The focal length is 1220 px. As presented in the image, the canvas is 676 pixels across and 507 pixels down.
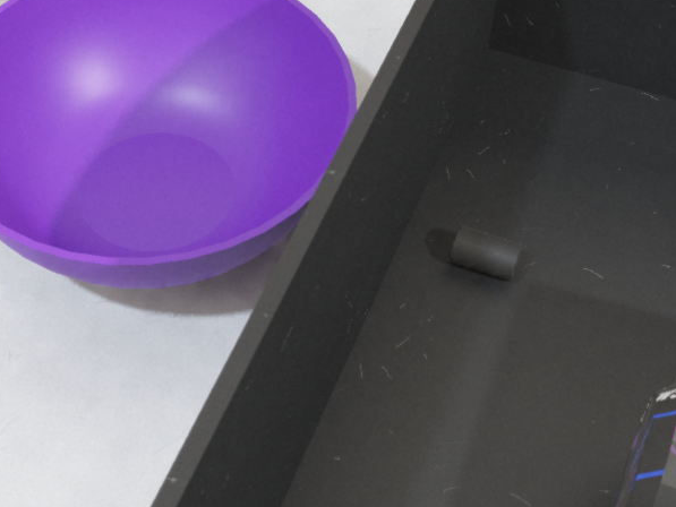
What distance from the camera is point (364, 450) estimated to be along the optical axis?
0.420 metres

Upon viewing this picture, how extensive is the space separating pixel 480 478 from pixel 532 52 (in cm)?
20.9

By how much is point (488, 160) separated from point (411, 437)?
13.5 cm

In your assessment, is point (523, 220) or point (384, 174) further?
point (523, 220)

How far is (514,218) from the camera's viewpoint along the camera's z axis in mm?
486

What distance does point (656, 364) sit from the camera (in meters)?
0.446

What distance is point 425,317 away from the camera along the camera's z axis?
1.493 feet

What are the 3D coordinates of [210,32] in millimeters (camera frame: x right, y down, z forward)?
(-53, -92, 505)

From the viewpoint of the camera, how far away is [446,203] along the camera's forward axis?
19.28 inches

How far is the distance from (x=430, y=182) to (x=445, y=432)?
0.115 m

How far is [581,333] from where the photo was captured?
1.487 feet

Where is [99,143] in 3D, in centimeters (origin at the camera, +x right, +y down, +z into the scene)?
(-9.8, -4.5, 50.1)

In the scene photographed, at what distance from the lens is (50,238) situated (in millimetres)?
461

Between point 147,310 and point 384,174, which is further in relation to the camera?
point 147,310

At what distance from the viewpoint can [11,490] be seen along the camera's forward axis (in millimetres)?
409

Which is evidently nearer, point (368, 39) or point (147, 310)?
point (147, 310)

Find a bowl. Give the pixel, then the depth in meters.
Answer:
[142,122], 0.508 meters

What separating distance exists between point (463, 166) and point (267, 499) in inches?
7.13
